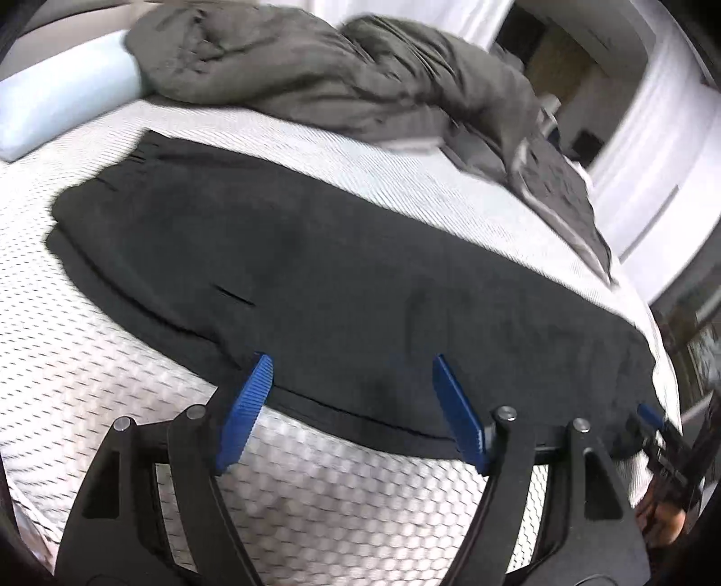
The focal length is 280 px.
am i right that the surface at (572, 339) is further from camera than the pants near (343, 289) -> yes
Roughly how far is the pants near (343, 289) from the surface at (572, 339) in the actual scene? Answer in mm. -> 310 millimeters
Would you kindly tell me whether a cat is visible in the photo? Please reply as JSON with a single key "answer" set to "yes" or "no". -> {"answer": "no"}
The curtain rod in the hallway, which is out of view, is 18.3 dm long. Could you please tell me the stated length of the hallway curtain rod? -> The hallway curtain rod is 18.3 dm long.
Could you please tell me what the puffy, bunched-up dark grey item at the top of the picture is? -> A blanket or comforter
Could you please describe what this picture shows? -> A black garment that looks like folded pants lies on a white textured bed surface, with a bunched-up grey blanket behind it and black gripper fingers with blue pads in the foreground.
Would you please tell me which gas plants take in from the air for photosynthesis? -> Plants take in carbon dioxide for photosynthesis.
